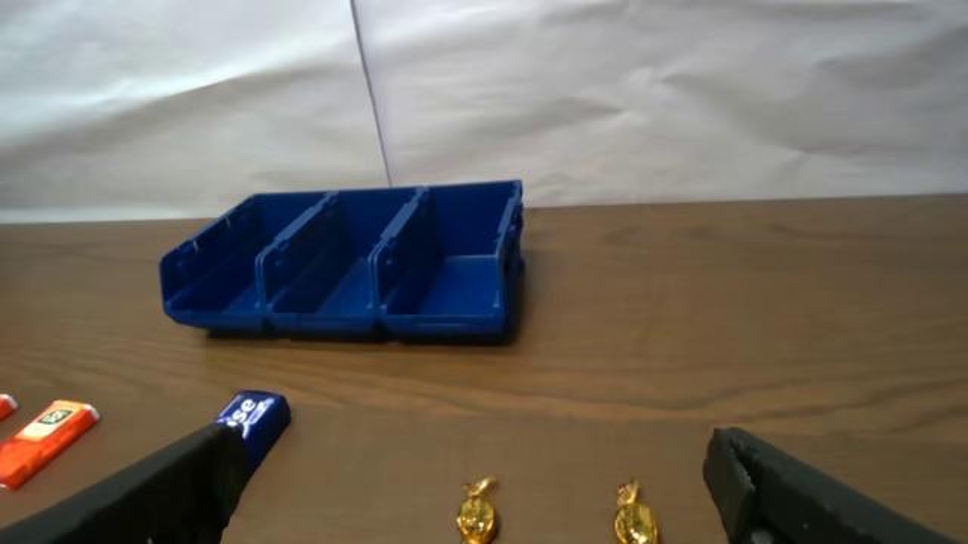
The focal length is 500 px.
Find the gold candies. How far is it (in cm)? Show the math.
Position in the image: (477, 513)
Edges: (458, 510), (496, 509)
Span in pixels = sqrt((496 - 458)^2 + (510 - 509)^2) = 38 px
Actual span ≈ 2.0 cm
Depth = focal length * actual span / span in pixels = 500 * 2.0 / 38 = 26.3 cm
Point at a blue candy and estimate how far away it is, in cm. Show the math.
Position in the image: (254, 419)
Edges: (231, 402), (274, 440)
Span in pixels = sqrt((274 - 231)^2 + (440 - 402)^2) = 57 px
Actual span ≈ 3.9 cm
Depth = focal length * actual span / span in pixels = 500 * 3.9 / 57 = 34.2 cm
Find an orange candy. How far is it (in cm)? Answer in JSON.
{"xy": [49, 431], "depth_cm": 34.6}
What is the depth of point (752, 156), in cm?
53.2
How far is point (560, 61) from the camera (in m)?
0.521
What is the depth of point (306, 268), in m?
0.450
